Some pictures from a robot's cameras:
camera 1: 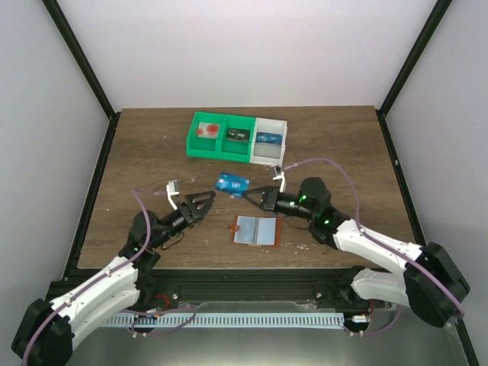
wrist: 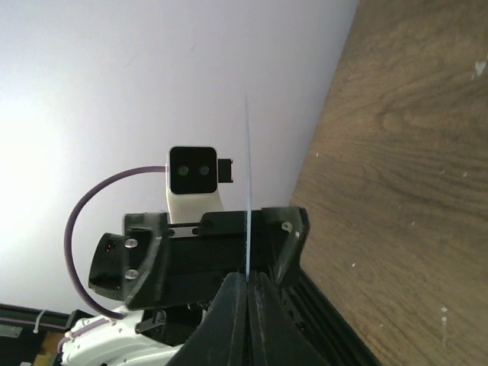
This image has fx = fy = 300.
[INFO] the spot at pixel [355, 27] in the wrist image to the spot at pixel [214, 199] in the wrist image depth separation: 33.8 cm
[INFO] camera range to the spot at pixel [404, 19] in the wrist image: 45.0 cm
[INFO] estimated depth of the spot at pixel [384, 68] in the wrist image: 46.5 cm
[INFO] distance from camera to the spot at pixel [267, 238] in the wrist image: 23.2 cm
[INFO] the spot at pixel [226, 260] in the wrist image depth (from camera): 22.4 cm
